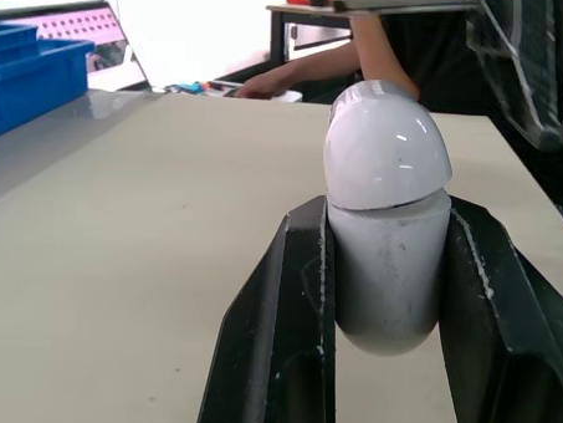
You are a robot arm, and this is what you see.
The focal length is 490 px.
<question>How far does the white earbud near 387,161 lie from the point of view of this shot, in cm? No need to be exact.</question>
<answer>8 centimetres</answer>
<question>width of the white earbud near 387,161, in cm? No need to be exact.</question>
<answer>2 centimetres</answer>
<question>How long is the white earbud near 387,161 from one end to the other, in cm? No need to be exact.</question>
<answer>5 centimetres</answer>
